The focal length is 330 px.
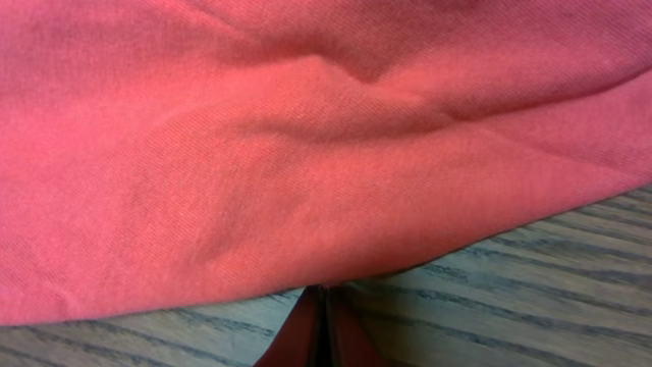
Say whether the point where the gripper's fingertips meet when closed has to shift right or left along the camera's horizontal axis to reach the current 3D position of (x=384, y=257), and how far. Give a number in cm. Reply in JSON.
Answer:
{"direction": "right", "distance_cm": 1.8}

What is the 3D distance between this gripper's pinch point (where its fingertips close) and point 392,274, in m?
0.023

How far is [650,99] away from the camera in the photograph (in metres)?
0.092

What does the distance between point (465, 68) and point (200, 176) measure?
0.084 metres

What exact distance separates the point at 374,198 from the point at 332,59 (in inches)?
1.66

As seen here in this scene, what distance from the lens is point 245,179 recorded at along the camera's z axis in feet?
0.322

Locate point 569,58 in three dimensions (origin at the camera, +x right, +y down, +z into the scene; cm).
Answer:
(7.0, -3.5, 9.3)

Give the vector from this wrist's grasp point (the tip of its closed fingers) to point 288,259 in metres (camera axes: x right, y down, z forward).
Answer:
(-0.010, -0.013, 0.000)

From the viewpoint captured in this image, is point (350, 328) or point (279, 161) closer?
point (350, 328)

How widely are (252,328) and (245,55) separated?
0.083 m

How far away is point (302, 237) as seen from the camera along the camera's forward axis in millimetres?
95

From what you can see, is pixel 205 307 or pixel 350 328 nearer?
pixel 350 328

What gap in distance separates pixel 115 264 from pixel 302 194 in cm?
6.3

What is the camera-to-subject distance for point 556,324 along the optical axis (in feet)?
0.297

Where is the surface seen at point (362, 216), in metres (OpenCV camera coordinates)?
(0.011, 0.010, 0.095)

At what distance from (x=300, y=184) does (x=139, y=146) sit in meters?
0.054

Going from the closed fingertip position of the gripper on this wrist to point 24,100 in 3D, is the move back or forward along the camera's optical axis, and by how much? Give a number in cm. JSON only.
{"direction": "forward", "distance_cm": 1.8}

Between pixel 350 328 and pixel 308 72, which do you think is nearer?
pixel 350 328

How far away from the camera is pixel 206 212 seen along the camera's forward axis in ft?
0.325

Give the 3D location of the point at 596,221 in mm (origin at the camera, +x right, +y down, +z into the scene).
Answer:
(82, 12, 98)

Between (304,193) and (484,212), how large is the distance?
0.172 ft

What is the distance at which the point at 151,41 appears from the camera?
0.346ft

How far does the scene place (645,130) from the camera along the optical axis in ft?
0.299

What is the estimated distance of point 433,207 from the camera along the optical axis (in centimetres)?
9.6

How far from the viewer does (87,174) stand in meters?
0.107
